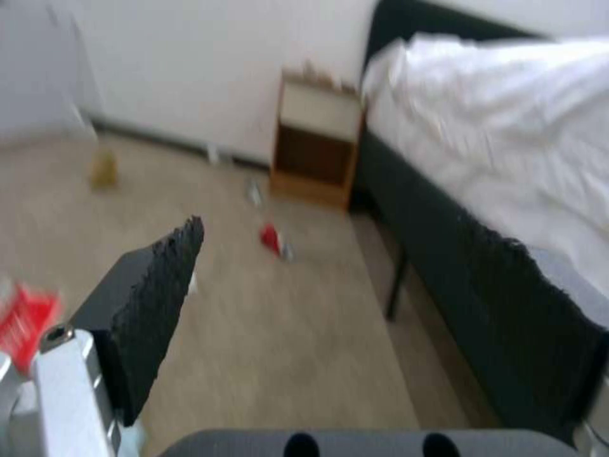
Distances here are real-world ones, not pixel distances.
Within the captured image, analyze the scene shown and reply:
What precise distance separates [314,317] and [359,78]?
1.176m

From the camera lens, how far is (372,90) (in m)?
1.289

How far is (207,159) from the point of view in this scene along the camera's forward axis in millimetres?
1712

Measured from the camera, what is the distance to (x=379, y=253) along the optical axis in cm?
122.6

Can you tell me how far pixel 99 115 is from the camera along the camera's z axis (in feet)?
5.536

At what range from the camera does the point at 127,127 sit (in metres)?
1.709

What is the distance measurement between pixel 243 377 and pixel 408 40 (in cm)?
148.6

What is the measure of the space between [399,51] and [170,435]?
1082 millimetres

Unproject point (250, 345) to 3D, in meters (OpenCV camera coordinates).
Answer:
(-0.123, 0.199, 0.692)

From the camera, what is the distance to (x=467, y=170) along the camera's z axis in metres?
0.580

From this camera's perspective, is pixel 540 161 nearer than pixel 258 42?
Yes

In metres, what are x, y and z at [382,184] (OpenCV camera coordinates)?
(0.278, -0.117, 1.100)

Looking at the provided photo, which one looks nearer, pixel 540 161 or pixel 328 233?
pixel 540 161

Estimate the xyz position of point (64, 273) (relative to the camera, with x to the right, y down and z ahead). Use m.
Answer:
(-0.582, 0.084, 0.739)

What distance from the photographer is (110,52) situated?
1.613 meters

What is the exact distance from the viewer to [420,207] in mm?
767

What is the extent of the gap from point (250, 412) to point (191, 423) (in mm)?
102

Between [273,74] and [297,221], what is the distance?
0.705 metres

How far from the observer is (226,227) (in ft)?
3.685

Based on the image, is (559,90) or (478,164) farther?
(478,164)

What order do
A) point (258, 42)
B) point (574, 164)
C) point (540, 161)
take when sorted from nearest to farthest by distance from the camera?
1. point (574, 164)
2. point (540, 161)
3. point (258, 42)

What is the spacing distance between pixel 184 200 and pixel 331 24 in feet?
3.300

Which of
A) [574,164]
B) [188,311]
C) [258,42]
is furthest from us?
[258,42]
